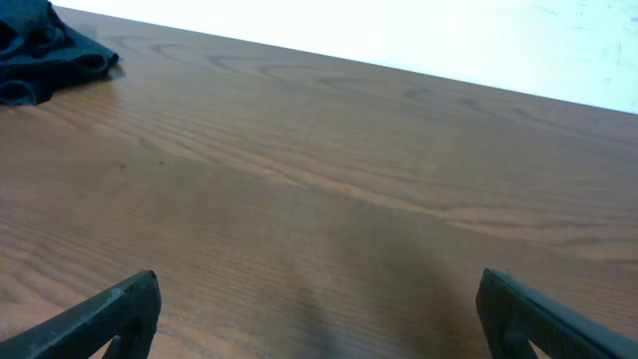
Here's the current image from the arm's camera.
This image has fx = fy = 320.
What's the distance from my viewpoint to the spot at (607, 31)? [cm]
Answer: About 44.9 cm.
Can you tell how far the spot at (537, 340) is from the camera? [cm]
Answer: 7.0 cm from the camera.
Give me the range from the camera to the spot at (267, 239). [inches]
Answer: The spot at (267, 239) sits about 11.1 in away.
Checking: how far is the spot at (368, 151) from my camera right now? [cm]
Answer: About 38.5 cm from the camera.
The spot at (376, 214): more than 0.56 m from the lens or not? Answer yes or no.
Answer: No
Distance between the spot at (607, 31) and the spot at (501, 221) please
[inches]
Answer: Estimated: 14.1 in.
